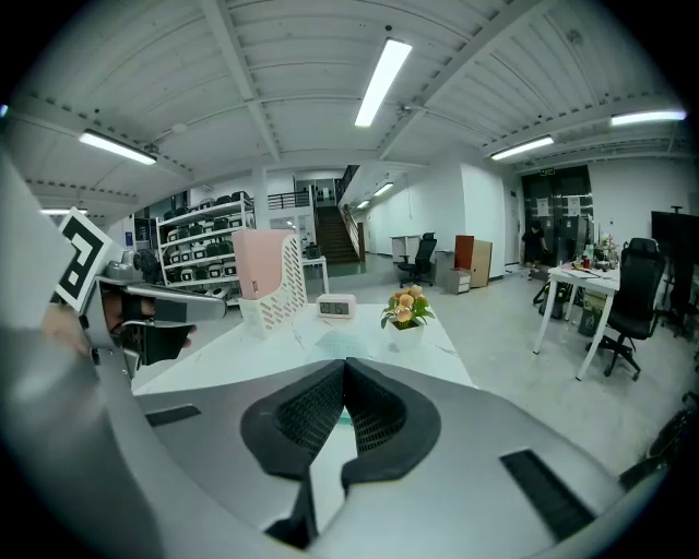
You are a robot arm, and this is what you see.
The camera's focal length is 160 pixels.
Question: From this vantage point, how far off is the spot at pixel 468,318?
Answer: 1725 mm.

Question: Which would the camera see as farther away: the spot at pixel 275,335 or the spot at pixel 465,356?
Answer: The spot at pixel 465,356.

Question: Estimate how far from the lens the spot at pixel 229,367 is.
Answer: 324 mm.

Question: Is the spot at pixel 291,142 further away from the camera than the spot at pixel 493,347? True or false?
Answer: True.

